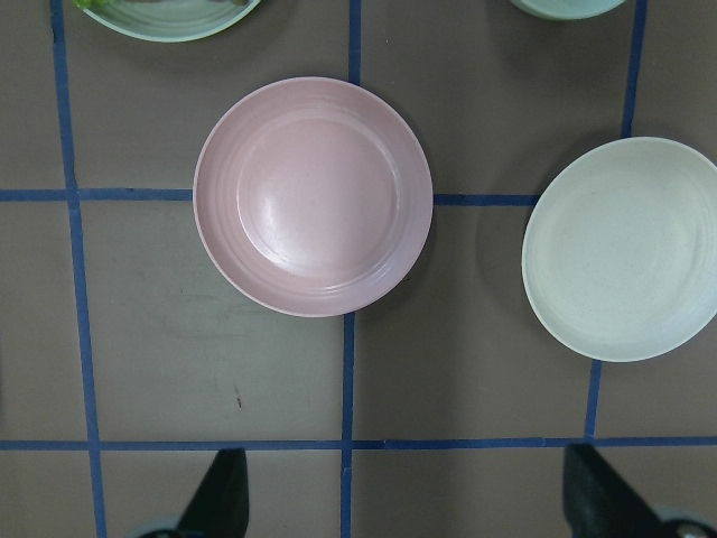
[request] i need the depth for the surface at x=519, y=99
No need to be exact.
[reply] Approximately 45 centimeters.
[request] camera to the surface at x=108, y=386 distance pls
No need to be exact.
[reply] Approximately 49 centimeters.
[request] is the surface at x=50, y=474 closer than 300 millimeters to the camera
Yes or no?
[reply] No.
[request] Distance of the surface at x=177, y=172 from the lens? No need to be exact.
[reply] Approximately 46 centimeters.
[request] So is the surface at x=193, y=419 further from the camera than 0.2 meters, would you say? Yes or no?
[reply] Yes.
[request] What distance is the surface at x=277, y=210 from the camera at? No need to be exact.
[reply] Approximately 46 centimeters.
